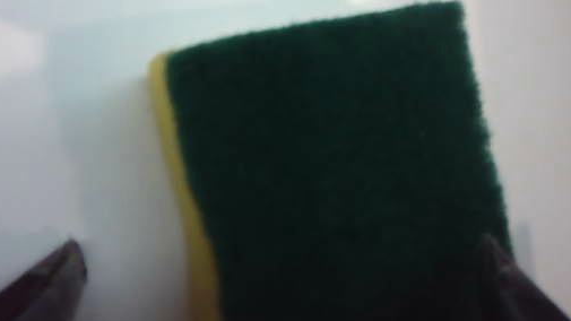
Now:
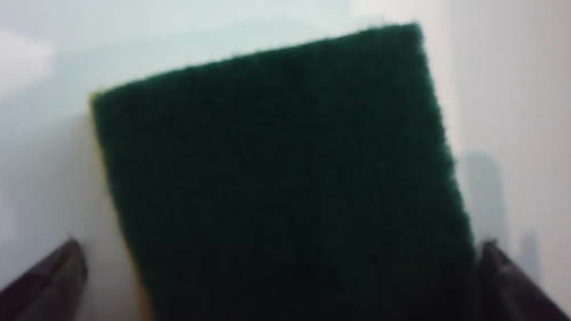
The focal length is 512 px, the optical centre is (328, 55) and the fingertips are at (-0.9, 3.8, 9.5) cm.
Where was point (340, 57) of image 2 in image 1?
[387, 29]
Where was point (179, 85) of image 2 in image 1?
[243, 48]
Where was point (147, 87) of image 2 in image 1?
[214, 50]
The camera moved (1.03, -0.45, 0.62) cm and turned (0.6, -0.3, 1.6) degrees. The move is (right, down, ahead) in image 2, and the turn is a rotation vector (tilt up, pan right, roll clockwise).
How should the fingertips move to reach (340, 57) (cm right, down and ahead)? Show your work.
In image 1: (387, 29)
Lens distortion: small
With the camera's turn undone = (387, 29) rotated by (-0.6, 0.3, -1.6) degrees = (389, 33)
Shift in x = 389 − 340 = 49 px
Pixels from centre = 389 − 328 = 61 px
Depth = (focal length × move right − pixels from centre × move ahead) ÷ shift = (512 × 1.03 − 61 × 0.62) ÷ 49 = (527.36 − 37.82) ÷ 49 = 489.54 ÷ 49 = 10.0 cm
Right of the camera = (x − centre x) × depth ÷ focal length = (340 − 328) × 10.0 ÷ 512 = 0.2 cm
Down from the camera = (y − centre y) × depth ÷ focal length = (57 − 55) × 10.0 ÷ 512 = 0.0 cm
From the fingertips = (right, down, depth) − fingertips = (0.2, 0.0, 10.0) − (-0.9, 3.8, 9.5) = (1.1, -3.8, 0.5) cm
Between the fingers? no
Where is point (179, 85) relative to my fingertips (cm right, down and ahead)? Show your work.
In image 1: (243, 48)
Lens distortion: small
With the camera's turn undone = (243, 48) rotated by (-0.6, 0.3, -1.6) degrees = (246, 56)
Shift in x = 246 − 179 = 67 px
Pixels from centre = 246 − 328 = -82 px
Depth = (focal length × move right − pixels from centre × move ahead) ÷ shift = (512 × 1.03 − (-82) × 0.62) ÷ 67 = (527.36 − (-50.84)) ÷ 67 = 578.2 ÷ 67 = 8.6 cm
Right of the camera = (x − centre x) × depth ÷ focal length = (179 − 328) × 8.6 ÷ 512 = -2.5 cm
Down from the camera = (y − centre y) × depth ÷ focal length = (85 − 55) × 8.6 ÷ 512 = 0.5 cm
From the fingertips = (right, down, depth) − fingertips = (-2.5, 0.5, 8.6) − (-0.9, 3.8, 9.5) = (-1.6, -3.3, -0.9) cm
Between the fingers? no
